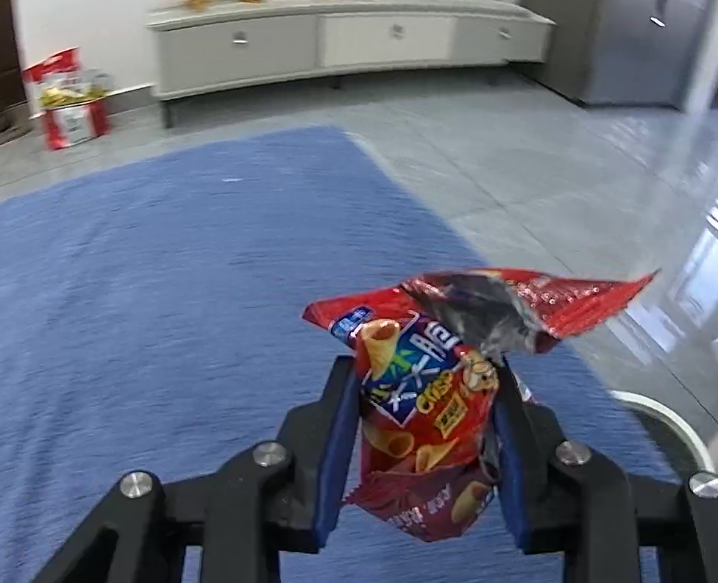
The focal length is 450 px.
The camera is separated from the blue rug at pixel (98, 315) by 28.8 cm.
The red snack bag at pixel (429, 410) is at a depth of 10.5 cm.
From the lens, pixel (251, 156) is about 43.3 cm away.
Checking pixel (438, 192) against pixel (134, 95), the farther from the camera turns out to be pixel (134, 95).
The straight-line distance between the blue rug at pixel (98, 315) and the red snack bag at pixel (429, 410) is 27.5 cm.
